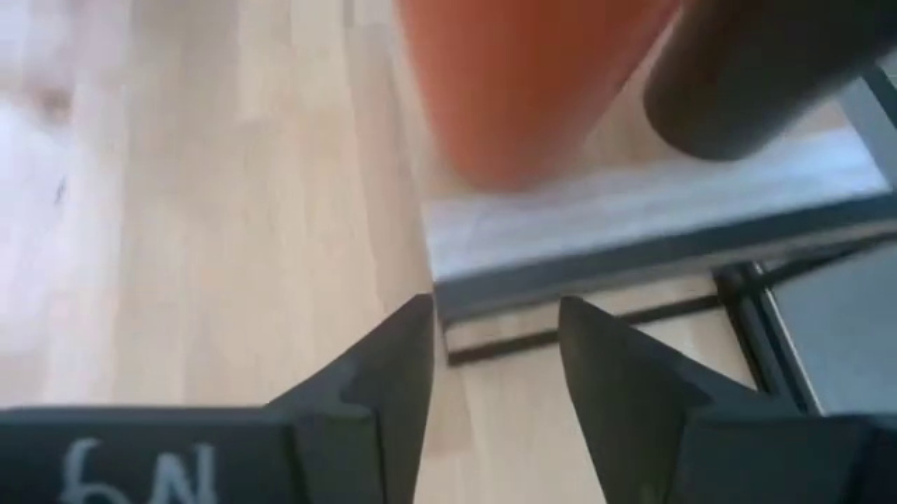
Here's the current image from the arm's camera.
Prompt: how far to strafe and how far to raise or lower to aim at the tumbler at pixel <764, 70>
Use cm. Tell me briefly.
Response: 9.0 centimeters right and 5.9 centimeters up, then it's aligned.

Prompt: Along the gripper's pointing direction, would the tumbler at pixel <764, 70> lie beyond a 10 centimeters advance? (Y/N)
Response: N

